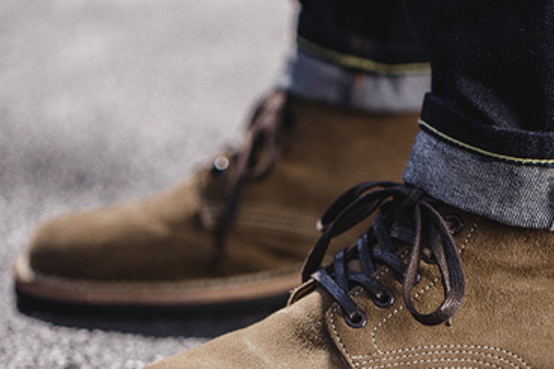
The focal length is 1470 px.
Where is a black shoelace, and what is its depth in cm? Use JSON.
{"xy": [387, 247], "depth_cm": 77.5}
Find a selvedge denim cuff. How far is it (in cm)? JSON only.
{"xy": [533, 189], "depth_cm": 74.8}
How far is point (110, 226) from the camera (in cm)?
97.0
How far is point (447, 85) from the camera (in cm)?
76.1
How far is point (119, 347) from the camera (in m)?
0.917
